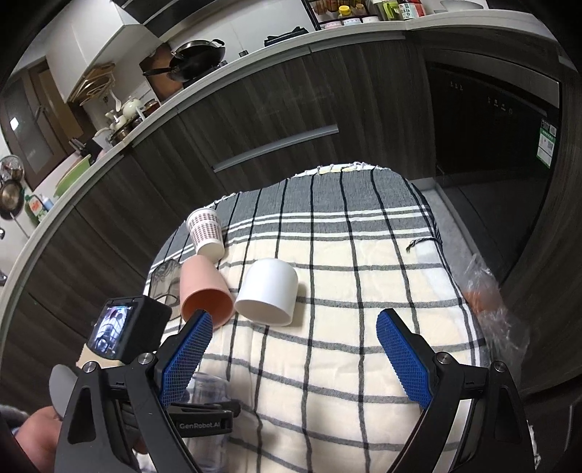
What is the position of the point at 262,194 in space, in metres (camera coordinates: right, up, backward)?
(-0.071, 0.124, -0.490)

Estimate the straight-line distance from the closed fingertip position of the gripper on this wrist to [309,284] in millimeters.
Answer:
165

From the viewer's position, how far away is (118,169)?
79.1 cm

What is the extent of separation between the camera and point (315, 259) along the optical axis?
0.317 meters

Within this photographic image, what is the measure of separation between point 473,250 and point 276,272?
30.68 inches

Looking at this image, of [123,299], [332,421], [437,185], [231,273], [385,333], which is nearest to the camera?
[385,333]

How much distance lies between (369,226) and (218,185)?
36.13 inches

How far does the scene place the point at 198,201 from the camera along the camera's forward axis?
111.7cm

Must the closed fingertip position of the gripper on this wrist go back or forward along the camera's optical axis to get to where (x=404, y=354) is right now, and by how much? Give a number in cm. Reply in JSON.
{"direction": "back", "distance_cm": 4.9}

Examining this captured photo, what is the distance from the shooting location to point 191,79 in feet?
2.636

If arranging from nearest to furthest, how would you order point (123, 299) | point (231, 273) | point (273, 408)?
point (123, 299), point (273, 408), point (231, 273)

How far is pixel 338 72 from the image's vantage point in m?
0.612

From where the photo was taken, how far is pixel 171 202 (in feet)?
3.693

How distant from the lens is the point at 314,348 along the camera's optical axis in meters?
0.232

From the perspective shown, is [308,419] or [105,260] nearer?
[308,419]

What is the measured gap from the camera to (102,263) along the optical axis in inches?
26.88

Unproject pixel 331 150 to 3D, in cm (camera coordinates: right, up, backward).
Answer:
(15.8, 42.0, -87.1)

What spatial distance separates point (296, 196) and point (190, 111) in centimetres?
71.8

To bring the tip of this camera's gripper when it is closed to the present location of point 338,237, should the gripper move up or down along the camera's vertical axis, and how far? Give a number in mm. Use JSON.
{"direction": "up", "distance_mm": 55}

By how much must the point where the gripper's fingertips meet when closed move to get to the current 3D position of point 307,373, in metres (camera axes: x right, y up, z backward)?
(0.013, -0.096, -0.085)

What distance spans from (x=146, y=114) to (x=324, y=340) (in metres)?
1.647

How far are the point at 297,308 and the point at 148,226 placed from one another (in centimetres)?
105.8

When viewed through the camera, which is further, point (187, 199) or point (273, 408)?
point (187, 199)

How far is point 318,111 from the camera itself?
74.8cm

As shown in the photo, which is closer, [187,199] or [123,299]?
[123,299]

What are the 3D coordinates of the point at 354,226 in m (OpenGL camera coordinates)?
(0.091, 0.036, -0.330)

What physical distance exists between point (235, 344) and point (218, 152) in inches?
34.84
